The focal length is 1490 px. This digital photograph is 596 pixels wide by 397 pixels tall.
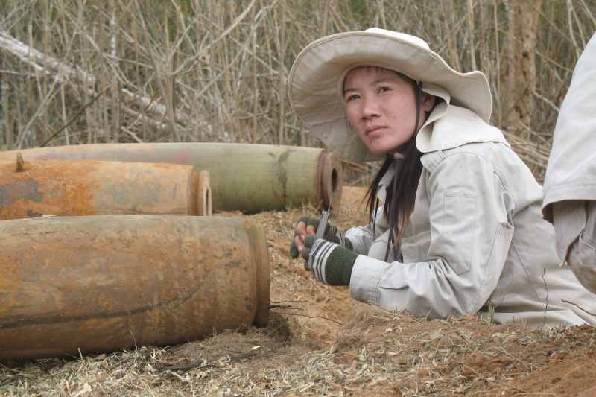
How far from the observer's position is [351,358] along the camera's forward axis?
4234 millimetres

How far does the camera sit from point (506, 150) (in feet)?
17.0

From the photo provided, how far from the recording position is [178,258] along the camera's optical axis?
5008 mm

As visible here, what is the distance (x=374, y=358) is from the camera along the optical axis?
4148mm

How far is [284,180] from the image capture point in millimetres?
10344

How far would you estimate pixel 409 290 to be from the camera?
4.94 metres

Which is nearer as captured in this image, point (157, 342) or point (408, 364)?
point (408, 364)

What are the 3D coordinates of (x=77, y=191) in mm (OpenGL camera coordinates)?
(-1070, 33, -7258)

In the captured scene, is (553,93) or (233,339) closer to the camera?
(233,339)

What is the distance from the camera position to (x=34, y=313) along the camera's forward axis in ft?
15.3

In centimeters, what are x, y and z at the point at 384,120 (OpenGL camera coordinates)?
(32, 29, -545)

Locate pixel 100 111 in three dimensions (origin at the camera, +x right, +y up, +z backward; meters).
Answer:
(-1.69, 0.74, -12.73)

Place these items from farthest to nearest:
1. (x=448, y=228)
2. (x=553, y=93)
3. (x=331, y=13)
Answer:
(x=553, y=93), (x=331, y=13), (x=448, y=228)

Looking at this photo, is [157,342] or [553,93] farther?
[553,93]

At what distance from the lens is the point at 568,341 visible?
12.6 ft

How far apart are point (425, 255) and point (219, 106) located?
7.14 m

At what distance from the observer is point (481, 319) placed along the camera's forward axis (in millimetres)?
4695

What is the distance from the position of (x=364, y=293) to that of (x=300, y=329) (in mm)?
1225

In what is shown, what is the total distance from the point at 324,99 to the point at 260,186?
3.90 m

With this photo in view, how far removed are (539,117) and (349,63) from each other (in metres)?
11.0

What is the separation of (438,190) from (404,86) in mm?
711

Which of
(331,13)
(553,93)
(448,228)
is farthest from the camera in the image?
(553,93)

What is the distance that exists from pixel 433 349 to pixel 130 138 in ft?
33.1
